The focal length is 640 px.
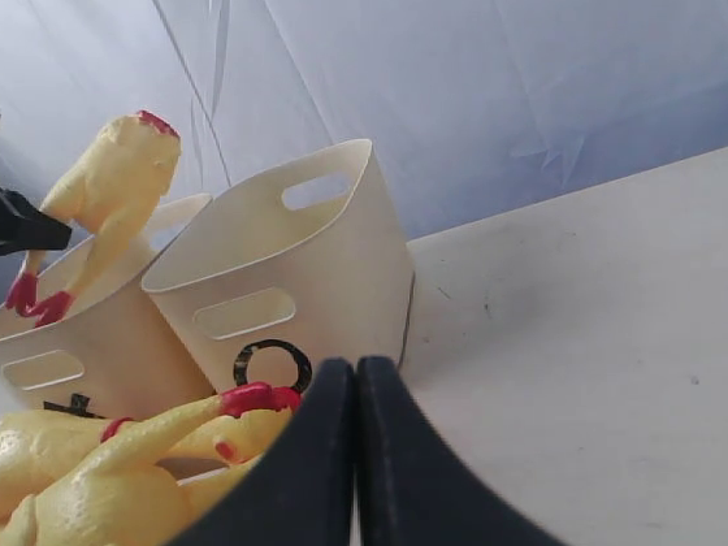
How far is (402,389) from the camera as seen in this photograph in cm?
10.1

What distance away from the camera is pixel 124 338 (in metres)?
0.517

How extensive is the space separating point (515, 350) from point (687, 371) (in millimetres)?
119

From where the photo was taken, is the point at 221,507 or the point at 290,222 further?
the point at 290,222

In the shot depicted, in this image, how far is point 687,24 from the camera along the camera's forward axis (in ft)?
2.312

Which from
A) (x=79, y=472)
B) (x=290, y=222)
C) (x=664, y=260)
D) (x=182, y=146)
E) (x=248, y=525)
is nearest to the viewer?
(x=248, y=525)

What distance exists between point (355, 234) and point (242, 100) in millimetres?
444

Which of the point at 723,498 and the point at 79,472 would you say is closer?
the point at 723,498

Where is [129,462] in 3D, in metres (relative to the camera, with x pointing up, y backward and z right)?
(-0.113, -0.394, -0.141)

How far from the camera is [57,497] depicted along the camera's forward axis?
393 millimetres

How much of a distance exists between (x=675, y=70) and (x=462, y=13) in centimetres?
25.3

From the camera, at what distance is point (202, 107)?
2.805 feet

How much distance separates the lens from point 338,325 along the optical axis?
469 mm

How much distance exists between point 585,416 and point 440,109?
49.4 cm

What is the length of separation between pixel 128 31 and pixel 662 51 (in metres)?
0.654

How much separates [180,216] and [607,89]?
522 mm

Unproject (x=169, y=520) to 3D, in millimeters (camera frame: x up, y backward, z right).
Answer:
(-148, -398, -117)

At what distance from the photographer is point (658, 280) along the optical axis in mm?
496

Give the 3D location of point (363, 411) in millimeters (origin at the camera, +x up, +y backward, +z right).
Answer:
(-20, -97, 0)

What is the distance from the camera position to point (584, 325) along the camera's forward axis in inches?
19.04

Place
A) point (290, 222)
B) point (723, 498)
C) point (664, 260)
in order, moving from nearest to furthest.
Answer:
point (723, 498), point (664, 260), point (290, 222)

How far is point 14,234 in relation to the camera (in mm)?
471

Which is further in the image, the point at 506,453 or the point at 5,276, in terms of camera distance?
the point at 5,276
